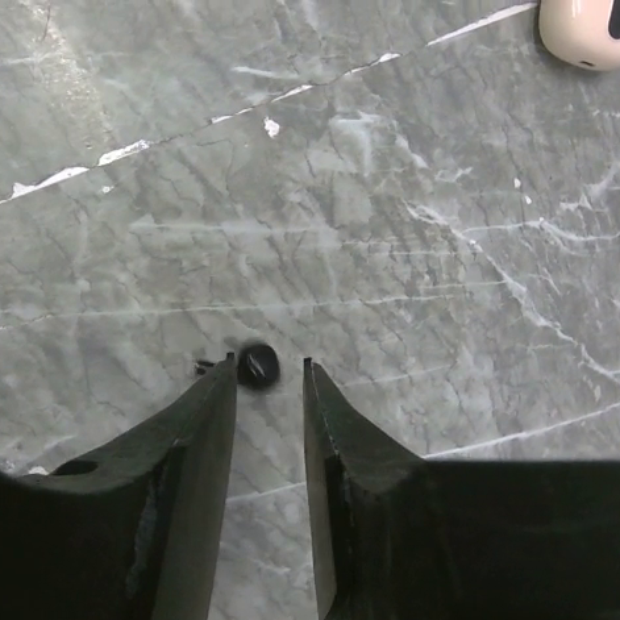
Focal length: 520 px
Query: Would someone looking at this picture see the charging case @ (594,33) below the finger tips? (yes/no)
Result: No.
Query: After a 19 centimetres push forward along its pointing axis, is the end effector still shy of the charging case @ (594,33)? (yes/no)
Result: no
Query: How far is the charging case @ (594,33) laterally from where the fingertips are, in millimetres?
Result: 130 millimetres to the right or so.
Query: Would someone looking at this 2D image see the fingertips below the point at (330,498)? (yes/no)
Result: No.
